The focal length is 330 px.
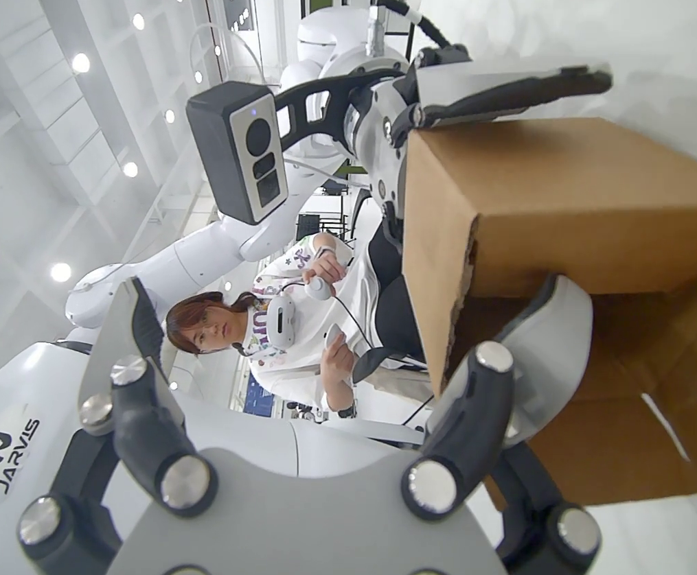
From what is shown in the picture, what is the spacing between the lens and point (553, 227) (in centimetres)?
8.7

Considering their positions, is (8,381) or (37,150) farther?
(37,150)

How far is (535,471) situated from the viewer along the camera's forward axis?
0.268 ft

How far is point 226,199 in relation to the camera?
18.3 cm

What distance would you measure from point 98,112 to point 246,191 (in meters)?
5.55

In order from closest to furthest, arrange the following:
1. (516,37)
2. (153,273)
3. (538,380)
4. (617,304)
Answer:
(538,380) → (617,304) → (516,37) → (153,273)

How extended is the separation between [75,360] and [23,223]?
4.61m

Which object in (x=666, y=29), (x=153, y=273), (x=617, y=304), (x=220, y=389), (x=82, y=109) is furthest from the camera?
(x=220, y=389)

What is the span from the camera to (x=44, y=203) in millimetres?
3536

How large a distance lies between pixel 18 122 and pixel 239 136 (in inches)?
199.53

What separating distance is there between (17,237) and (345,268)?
450.0cm

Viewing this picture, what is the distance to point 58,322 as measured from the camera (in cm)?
378.9

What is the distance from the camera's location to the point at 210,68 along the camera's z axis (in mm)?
5476

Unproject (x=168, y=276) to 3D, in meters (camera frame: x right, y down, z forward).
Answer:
(-0.284, -0.018, 0.493)

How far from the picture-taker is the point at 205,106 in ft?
0.47

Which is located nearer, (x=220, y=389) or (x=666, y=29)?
(x=666, y=29)

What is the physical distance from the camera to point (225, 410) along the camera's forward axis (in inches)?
19.27

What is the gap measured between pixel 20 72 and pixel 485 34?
503.0 centimetres

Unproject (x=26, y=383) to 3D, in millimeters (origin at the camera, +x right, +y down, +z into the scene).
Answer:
(-380, 117, 352)

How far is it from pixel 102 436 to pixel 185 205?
618.9 cm

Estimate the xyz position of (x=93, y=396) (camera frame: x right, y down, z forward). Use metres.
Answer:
(-0.063, 0.027, 0.077)

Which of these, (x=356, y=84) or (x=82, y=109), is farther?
(x=82, y=109)

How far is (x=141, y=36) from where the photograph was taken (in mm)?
4019
